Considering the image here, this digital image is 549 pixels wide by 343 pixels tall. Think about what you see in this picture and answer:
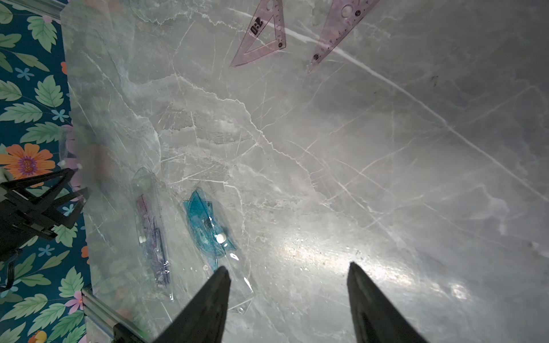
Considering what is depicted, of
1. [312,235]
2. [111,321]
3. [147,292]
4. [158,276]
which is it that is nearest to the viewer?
[312,235]

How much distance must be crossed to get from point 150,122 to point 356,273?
15.45 inches

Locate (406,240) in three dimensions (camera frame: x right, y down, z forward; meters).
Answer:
(0.111, 0.062, 0.172)

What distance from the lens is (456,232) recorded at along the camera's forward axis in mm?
156

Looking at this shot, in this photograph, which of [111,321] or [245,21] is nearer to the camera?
[245,21]

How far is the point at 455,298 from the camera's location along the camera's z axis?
0.16m

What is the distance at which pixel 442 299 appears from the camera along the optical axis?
0.537 ft

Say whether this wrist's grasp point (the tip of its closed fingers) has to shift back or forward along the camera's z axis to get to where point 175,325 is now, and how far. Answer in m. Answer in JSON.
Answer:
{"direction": "back", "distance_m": 0.029}

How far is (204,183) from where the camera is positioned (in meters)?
0.29

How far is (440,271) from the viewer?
163 mm

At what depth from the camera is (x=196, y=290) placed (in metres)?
0.08

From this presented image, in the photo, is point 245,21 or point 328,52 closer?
point 328,52

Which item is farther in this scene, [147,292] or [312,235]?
[147,292]

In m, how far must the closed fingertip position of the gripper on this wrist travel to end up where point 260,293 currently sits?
0.20

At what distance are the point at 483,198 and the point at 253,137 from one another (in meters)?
0.22

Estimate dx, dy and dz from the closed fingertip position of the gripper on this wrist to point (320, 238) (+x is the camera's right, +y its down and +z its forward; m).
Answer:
(0.040, 0.023, 0.116)

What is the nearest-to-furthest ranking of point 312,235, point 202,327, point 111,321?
point 202,327, point 312,235, point 111,321

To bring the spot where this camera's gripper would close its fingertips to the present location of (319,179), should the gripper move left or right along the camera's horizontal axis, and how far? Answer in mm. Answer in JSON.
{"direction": "right", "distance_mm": 39}

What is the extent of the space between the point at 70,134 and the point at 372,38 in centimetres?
79.2

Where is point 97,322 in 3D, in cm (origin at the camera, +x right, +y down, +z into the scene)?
(-52.3, 41.0, 54.1)

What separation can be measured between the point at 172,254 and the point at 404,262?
1.179ft

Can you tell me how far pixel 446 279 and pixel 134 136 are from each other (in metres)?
0.50

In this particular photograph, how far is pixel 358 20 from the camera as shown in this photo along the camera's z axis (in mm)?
177

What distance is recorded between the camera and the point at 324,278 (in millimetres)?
212

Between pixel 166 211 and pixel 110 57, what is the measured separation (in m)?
0.32

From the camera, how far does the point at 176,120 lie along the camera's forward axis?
30.9 centimetres

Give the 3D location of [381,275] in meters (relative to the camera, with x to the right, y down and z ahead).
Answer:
(0.095, 0.098, 0.185)
